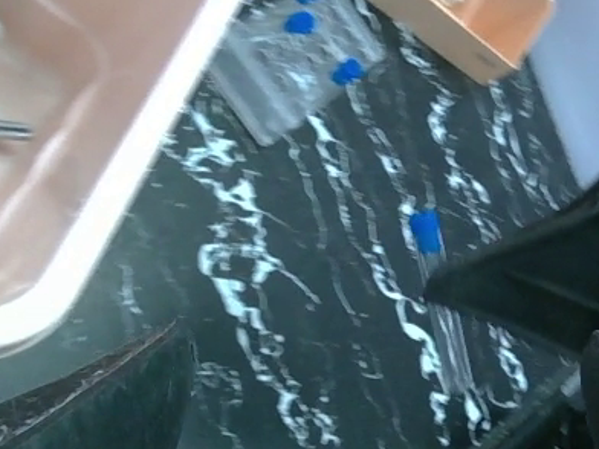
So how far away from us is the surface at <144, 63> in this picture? Roughly 11.9 inches.
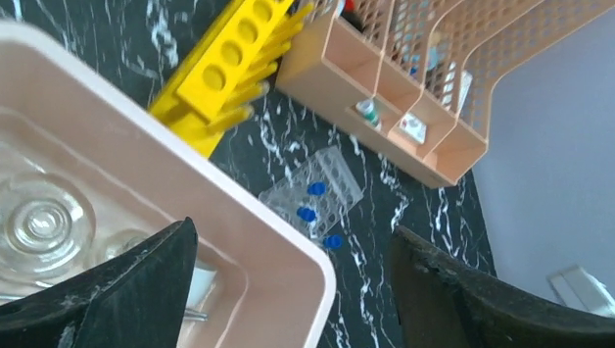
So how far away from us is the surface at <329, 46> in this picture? Roughly 20.0 inches.
